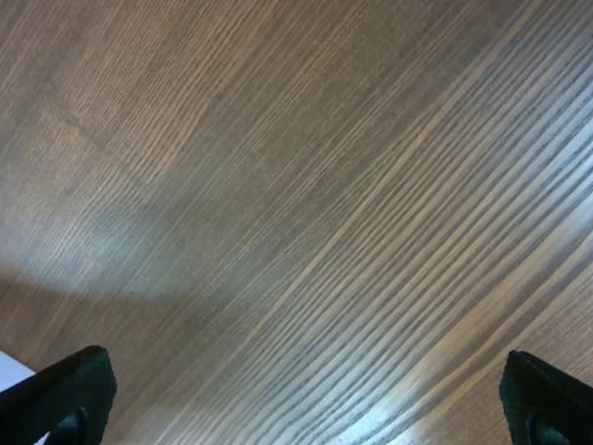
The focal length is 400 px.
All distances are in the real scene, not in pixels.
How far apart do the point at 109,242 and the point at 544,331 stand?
12.55 inches

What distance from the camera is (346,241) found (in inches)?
10.94

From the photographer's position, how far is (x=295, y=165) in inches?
10.74

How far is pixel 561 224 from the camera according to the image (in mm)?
256

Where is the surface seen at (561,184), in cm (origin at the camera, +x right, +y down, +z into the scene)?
(17.0, -2.4, 25.1)

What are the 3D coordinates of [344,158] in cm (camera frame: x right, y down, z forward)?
(3.2, -4.2, 26.7)

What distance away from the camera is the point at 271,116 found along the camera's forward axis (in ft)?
0.882

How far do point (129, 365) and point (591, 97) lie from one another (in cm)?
37.7

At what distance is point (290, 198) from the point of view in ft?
0.911

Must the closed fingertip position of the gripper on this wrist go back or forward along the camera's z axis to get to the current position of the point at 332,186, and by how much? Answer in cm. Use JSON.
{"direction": "forward", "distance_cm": 17.7}

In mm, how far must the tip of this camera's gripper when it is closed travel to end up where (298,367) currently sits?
220

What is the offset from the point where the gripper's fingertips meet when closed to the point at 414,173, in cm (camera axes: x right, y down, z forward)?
(7.6, -6.7, 16.8)

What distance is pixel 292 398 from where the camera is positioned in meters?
0.307

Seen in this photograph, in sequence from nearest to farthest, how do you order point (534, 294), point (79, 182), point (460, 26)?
point (460, 26), point (534, 294), point (79, 182)

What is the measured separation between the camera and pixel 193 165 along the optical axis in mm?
283

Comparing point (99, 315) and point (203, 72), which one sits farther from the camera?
point (99, 315)

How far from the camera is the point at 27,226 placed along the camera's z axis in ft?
1.021

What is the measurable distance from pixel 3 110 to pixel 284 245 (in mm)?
229

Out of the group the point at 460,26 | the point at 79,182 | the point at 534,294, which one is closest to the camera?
the point at 460,26

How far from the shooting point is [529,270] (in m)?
0.264

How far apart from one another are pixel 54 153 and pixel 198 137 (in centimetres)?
11.1

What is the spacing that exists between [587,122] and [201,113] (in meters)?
0.248

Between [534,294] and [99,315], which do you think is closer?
[534,294]

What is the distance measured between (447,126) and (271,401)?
23.8 cm

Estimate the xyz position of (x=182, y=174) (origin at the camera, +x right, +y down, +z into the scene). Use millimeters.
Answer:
(-81, -34, 285)

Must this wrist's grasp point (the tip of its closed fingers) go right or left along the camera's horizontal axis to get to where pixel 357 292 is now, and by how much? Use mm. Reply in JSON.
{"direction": "right", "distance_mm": 41}

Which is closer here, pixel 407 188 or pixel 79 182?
pixel 407 188
